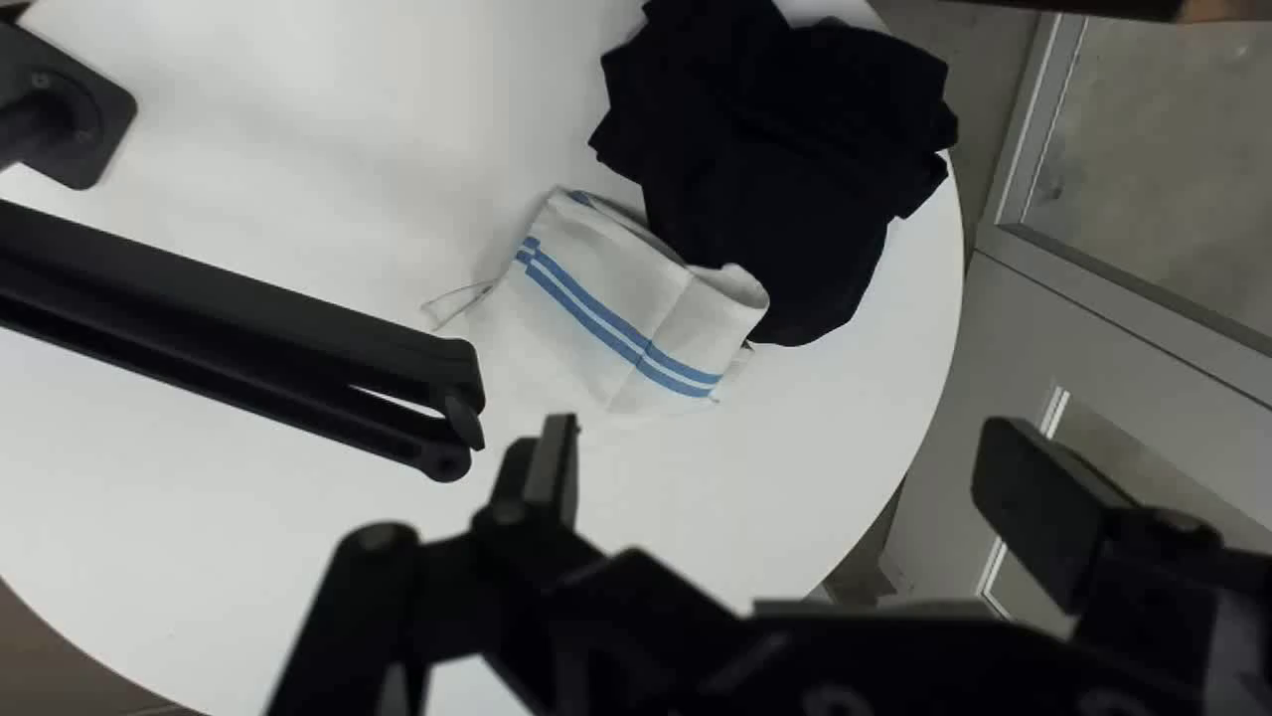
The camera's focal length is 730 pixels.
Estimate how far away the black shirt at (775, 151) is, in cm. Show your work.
True size ≈ 25.1 cm
Opposite edges: (618, 46), (888, 227)
Size in the image = √((888 - 618)² + (227 - 46)²) = 325 px
Distance = focal length · true size / size in the image = 730 · 25.1 / 325 = 56.4 cm
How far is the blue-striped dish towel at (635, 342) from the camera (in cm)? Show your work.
True size ≈ 18.5 cm
Opposite edges: (502, 277), (721, 384)
Size in the image = √((721 - 502)² + (384 - 277)²) = 244 px
Distance = focal length · true size / size in the image = 730 · 18.5 / 244 = 55.3 cm
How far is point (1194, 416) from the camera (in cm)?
111.4
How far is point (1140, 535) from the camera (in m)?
0.115
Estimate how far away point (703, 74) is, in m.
0.534
